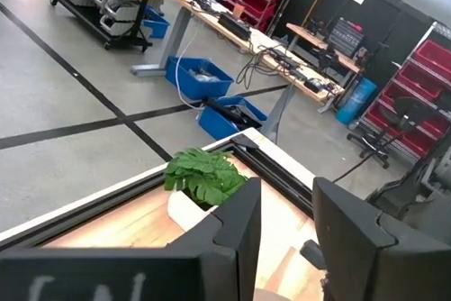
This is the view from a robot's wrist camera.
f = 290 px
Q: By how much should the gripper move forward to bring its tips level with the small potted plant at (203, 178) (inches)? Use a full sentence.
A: To be level with the small potted plant at (203, 178), the gripper must still advance 10.9 inches.
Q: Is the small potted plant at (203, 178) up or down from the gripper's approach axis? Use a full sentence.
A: In the gripper's frame, the vertical direction toward the small potted plant at (203, 178) is down.
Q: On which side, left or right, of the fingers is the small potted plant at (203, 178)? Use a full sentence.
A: Relative to my fingers, the small potted plant at (203, 178) is on my left.
